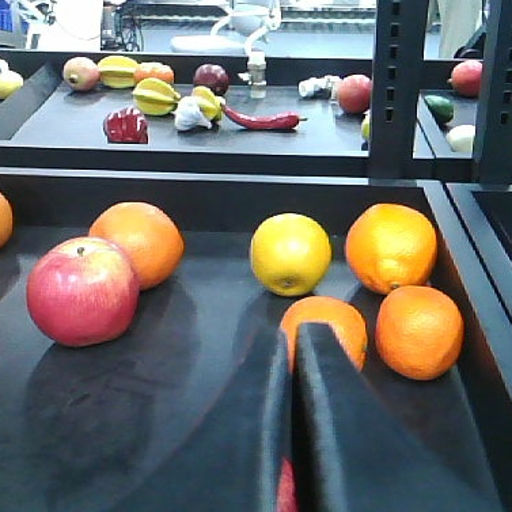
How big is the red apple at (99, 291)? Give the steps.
True size ≈ 9.3 cm
Endpoints: (26, 291), (139, 291)
Apparent size = 139 - 26 = 113 px
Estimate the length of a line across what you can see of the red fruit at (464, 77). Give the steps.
True size ≈ 7.7 cm
Endpoints: (463, 95), (467, 60)
Apparent size = √((467 - 463)² + (95 - 60)²) = 35 px
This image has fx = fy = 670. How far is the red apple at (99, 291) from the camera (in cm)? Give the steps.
Depth = focal length · true size / apparent size = 670 · 9.3 / 113 = 55.1 cm
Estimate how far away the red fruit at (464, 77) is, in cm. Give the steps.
Depth = focal length · true size / apparent size = 670 · 7.7 / 35 = 147.4 cm
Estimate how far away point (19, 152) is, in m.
0.925
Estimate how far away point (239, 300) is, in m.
0.689
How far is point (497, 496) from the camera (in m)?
0.456
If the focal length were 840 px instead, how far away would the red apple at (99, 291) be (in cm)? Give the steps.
Depth = focal length · true size / apparent size = 840 · 9.3 / 113 = 69.1 cm
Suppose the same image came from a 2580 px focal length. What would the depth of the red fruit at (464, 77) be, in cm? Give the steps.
Depth = focal length · true size / apparent size = 2580 · 7.7 / 35 = 567.6 cm
